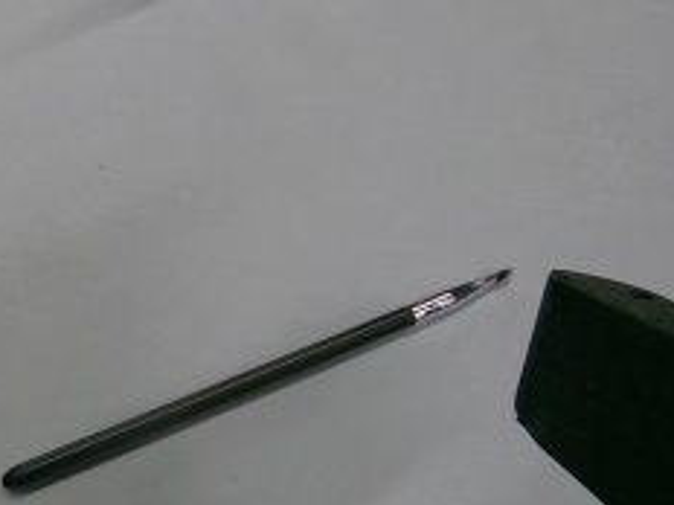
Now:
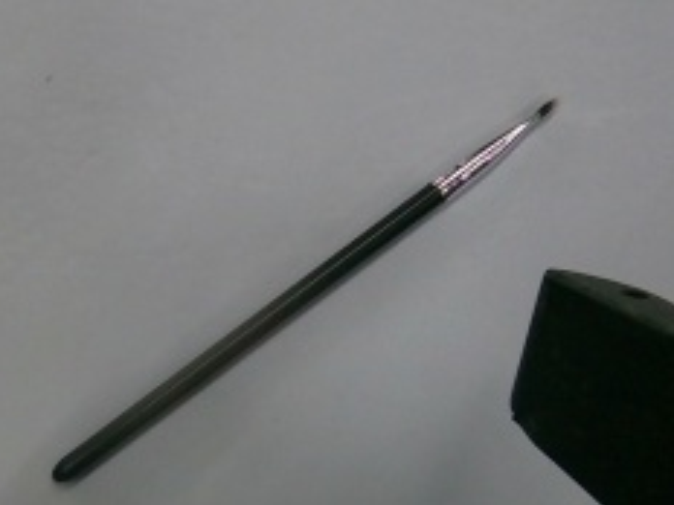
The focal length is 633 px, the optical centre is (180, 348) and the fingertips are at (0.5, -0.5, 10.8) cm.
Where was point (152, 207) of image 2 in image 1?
[161, 276]
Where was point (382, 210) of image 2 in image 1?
[361, 319]
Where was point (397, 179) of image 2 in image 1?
[375, 301]
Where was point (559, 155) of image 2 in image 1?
[513, 312]
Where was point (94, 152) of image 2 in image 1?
[123, 225]
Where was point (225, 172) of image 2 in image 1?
[230, 264]
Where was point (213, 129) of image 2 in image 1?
[227, 231]
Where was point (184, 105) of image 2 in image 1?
[207, 210]
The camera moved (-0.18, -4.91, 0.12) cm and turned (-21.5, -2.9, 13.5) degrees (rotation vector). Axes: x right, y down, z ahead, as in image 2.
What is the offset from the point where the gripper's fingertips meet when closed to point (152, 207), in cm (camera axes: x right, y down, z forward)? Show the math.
Same point in image 1: (161, 276)
Lens distortion: small
Without the rotation = (161, 276) rotated by (21.5, 2.9, -13.5) degrees = (144, 18)
Disparity in y = 18 - 207 = -189 px
Pixels from centre = 18 - 348 = -330 px
Depth = (focal length * move down - pixels from centre * move ahead) / disparity = (633 * (-4.91) - (-330) * 0.12) / (-189) = (-3108.03 - (-39.6)) / (-189) = -3068.43 / (-189) = 16.2 cm
Right of the camera = (x - centre x) * depth / focal length = (152 - 180) * 16.2 / 633 = -0.7 cm
Down from the camera = (y - centre y) * depth / focal length = (207 - 348) * 16.2 / 633 = -3.6 cm
From the fingertips = (right, down, depth) - fingertips = (-0.7, -3.6, 16.2) - (0.5, -0.5, 10.8) = (-1.2, -3.1, 5.4) cm
Would closing now pinch that exact spot? no
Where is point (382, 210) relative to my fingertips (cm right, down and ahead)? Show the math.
Same point in image 1: (361, 319)
Lens distortion: small
Without the rotation = (361, 319) rotated by (21.5, 2.9, -13.5) degrees = (374, 11)
Disparity in y = 11 - 210 = -199 px
Pixels from centre = 11 - 348 = -337 px
Depth = (focal length * move down - pixels from centre * move ahead) / disparity = (633 * (-4.91) - (-337) * 0.12) / (-199) = (-3108.03 - (-40.44)) / (-199) = -3067.59 / (-199) = 15.4 cm
Right of the camera = (x - centre x) * depth / focal length = (382 - 180) * 15.4 / 633 = 4.9 cm
Down from the camera = (y - centre y) * depth / focal length = (210 - 348) * 15.4 / 633 = -3.4 cm
From the fingertips = (right, down, depth) - fingertips = (4.9, -3.4, 15.4) - (0.5, -0.5, 10.8) = (4.4, -2.9, 4.6) cm
Would closing now pinch that exact spot? no
